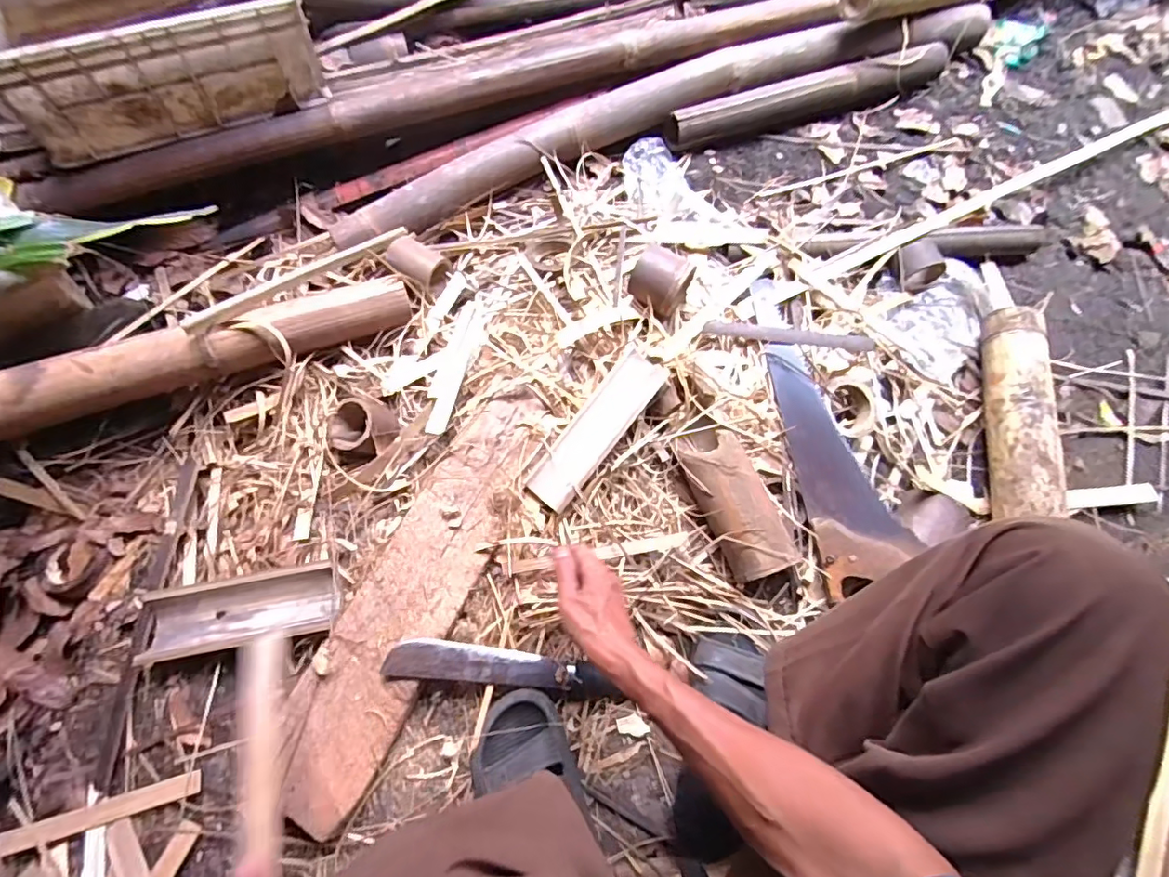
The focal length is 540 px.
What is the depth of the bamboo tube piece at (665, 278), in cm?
80.0
